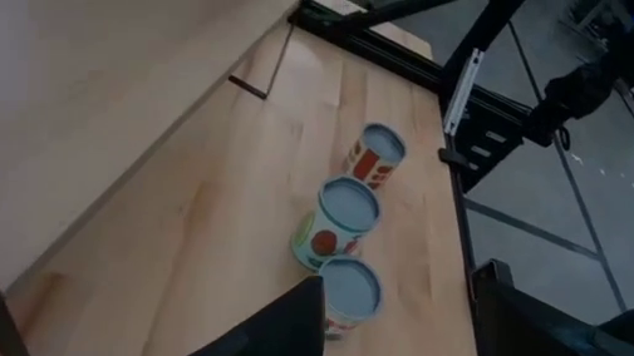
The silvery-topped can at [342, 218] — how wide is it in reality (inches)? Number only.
2.1
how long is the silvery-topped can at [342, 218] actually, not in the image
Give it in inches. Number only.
4.0
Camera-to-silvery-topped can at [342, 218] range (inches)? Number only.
14.6
